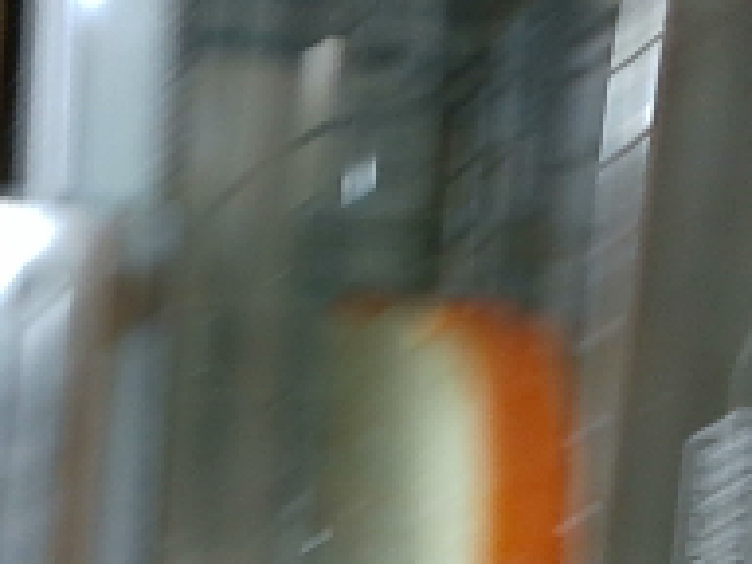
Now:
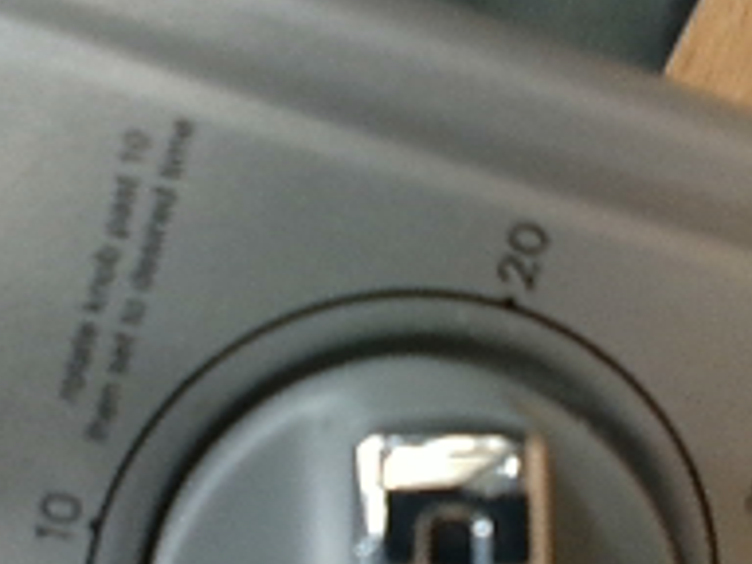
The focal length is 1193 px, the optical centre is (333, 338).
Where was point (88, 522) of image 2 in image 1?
out of view
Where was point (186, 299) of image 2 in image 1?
out of view
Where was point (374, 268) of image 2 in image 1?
out of view
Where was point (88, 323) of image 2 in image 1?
out of view
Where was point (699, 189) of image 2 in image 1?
out of view
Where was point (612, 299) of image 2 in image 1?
out of view
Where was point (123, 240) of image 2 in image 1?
out of view
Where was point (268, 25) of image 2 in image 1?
out of view
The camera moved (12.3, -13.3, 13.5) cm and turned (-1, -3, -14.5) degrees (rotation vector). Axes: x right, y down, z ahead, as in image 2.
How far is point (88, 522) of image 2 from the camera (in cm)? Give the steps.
Match in image 1: out of view, so can't triangulate
Depth by eye ≈ 7.8 cm
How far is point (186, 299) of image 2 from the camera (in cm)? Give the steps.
Match in image 1: out of view, so can't triangulate
Depth by eye ≈ 7.7 cm
